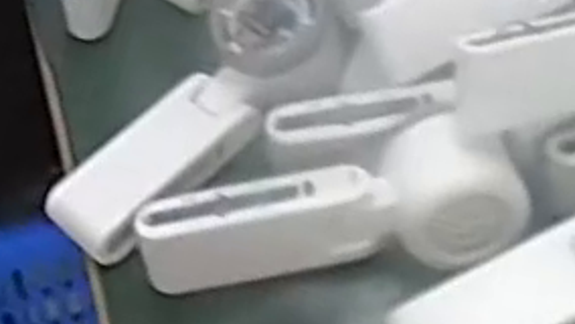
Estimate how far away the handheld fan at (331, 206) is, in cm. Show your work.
Edge pixels: (151, 283), (517, 171)
True size ~ 16.8 cm
Size in the image = sqrt((517 - 151)**2 + (283 - 171)**2) = 383 px
Focal length ~ 1160 px
Distance from the camera = focal length * true size / size in the image = 1160 * 16.8 / 383 = 50.9 cm
